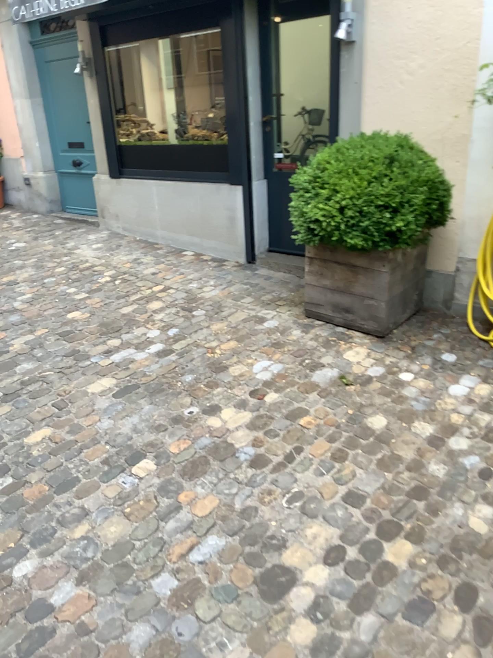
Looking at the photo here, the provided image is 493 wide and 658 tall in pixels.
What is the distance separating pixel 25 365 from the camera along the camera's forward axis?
309 cm

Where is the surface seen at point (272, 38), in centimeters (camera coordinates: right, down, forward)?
(21, -225, 432)

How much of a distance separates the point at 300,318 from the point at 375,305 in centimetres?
53

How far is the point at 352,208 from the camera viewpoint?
2.98 meters

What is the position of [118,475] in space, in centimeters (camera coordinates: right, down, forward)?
(-52, 63, 221)

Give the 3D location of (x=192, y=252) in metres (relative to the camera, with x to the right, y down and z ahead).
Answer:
(-0.48, -0.64, 4.95)

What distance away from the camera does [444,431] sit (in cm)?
245

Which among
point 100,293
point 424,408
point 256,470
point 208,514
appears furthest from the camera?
point 100,293

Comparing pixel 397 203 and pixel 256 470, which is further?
pixel 397 203

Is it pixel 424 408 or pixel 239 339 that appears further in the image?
pixel 239 339

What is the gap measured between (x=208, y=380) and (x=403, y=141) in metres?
1.76

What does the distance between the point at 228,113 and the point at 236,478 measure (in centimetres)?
317

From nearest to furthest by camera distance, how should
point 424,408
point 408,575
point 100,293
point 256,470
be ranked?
point 408,575 → point 256,470 → point 424,408 → point 100,293

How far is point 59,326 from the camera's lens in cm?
356

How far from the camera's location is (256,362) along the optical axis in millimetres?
3057

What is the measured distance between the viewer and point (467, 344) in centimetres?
324

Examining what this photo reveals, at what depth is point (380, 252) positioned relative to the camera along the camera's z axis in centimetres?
311

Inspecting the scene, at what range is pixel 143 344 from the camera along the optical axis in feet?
10.8

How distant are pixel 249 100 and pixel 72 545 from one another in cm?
354

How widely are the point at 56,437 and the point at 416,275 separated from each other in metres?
2.37

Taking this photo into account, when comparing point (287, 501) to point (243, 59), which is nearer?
point (287, 501)

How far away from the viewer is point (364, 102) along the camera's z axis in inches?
141

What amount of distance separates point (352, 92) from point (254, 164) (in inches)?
41.8
